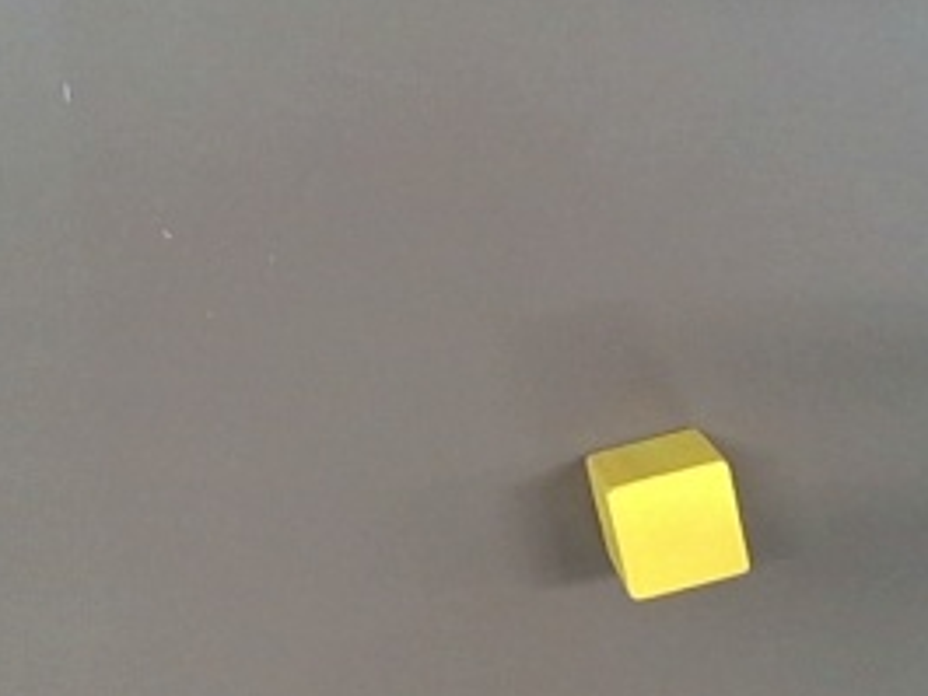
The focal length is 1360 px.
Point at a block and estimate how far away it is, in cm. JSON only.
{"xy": [667, 512], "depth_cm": 52.9}
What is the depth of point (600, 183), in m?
0.542
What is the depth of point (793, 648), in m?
0.594
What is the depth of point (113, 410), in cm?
56.0
